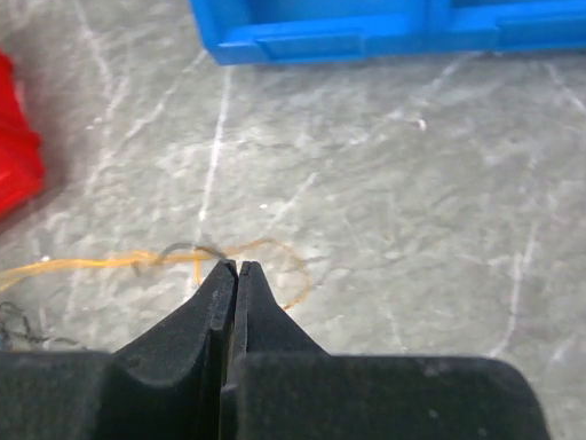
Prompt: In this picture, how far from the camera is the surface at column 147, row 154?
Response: The surface at column 147, row 154 sits about 0.410 metres away.

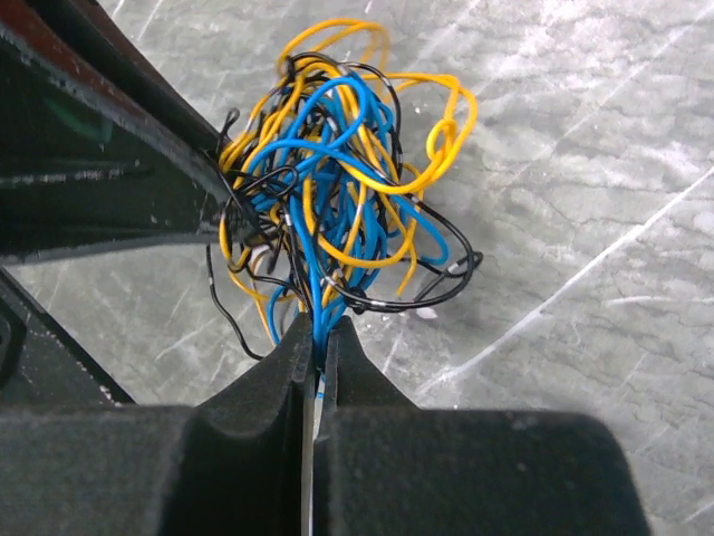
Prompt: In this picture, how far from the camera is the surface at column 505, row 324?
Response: The surface at column 505, row 324 sits about 0.181 metres away.

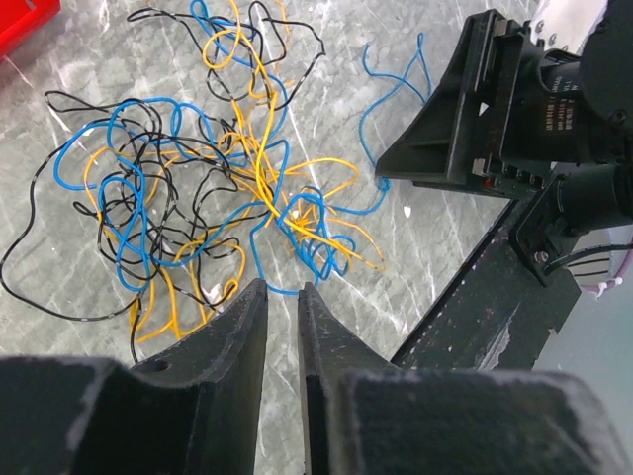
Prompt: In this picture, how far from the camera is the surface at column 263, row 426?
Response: The surface at column 263, row 426 sits about 0.273 metres away.

